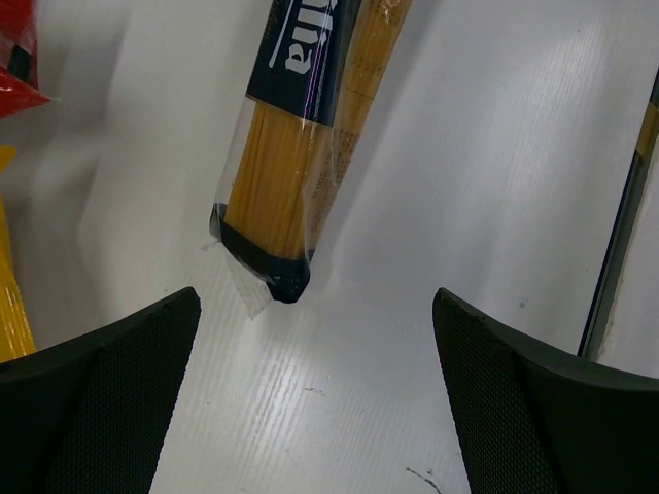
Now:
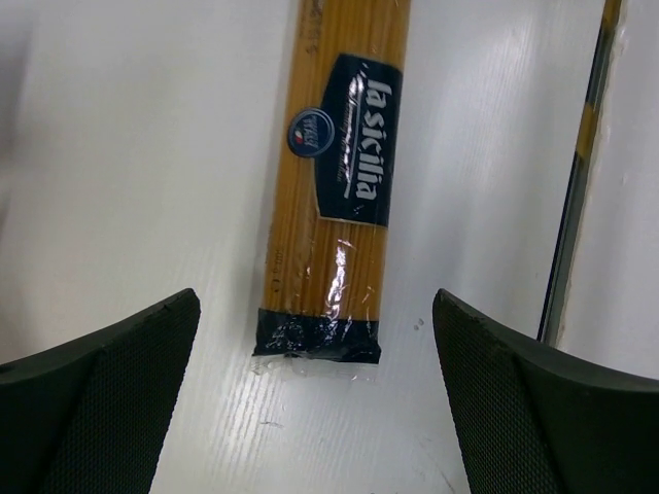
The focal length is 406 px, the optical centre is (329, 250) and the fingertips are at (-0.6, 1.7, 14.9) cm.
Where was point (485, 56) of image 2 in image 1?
[547, 53]
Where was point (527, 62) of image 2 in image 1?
[592, 58]
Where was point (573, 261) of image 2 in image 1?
[626, 258]
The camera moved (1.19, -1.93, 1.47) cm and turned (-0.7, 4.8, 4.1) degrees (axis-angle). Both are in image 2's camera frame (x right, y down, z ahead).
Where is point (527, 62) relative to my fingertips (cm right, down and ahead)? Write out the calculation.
Same point in image 1: (592, 58)
Lens distortion: small
Corrected for the turn = (592, 58) rotated by (0.7, -4.8, -4.1) degrees = (534, 45)
Disparity in y = 45 - 62 = -17 px
Pixels from centre = 45 - 250 = -205 px
Depth = (focal length * move down - pixels from centre * move ahead) / disparity = (406 * (-1.93) - (-205) * 1.47) / (-17) = (-783.58 - (-301.35)) / (-17) = -482.23 / (-17) = 28.4 cm
Right of the camera ~ 14.1 cm
Down from the camera ~ -13.4 cm
Offset = (right, down, depth) - fingertips = (14.1, -13.4, 28.4) - (-0.6, 1.7, 14.9) = (14.7, -15.1, 13.5) cm
Is that point where the fingertips would close? no
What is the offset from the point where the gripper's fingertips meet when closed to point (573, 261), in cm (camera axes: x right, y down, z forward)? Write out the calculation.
Same point in image 1: (626, 258)
Lens distortion: small
Corrected for the turn = (626, 258) rotated by (0.7, -4.8, -4.1) degrees = (576, 234)
Disparity in y = 234 - 261 = -27 px
Pixels from centre = 234 - 250 = -16 px
Depth = (focal length * move down - pixels from centre * move ahead) / disparity = (406 * (-1.93) - (-16) * 1.47) / (-27) = (-783.58 - (-23.52)) / (-27) = -760.06 / (-27) = 28.2 cm
Right of the camera ~ 17.2 cm
Down from the camera ~ 0.8 cm
Offset = (right, down, depth) - fingertips = (17.2, 0.8, 28.2) - (-0.6, 1.7, 14.9) = (17.8, -0.9, 13.3) cm
Is that point where the fingertips would close? no
